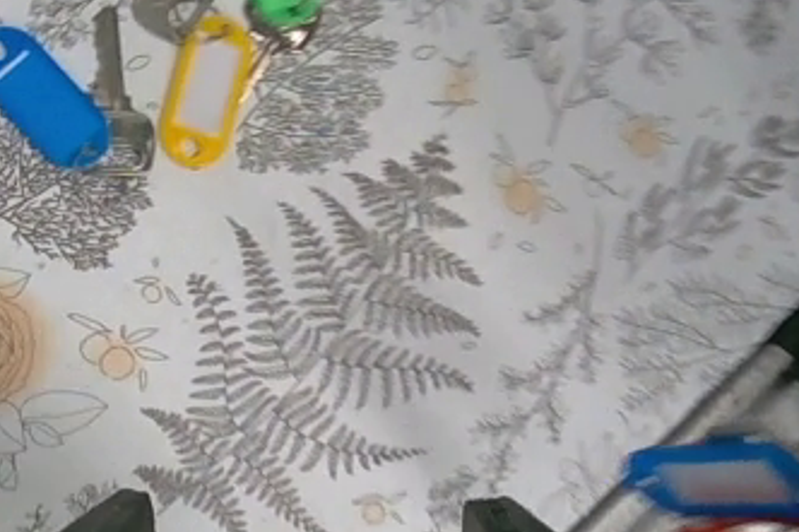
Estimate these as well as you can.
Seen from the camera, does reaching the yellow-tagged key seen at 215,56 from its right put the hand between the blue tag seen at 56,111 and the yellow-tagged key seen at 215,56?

No.

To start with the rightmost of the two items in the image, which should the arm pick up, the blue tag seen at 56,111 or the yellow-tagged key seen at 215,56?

The yellow-tagged key.

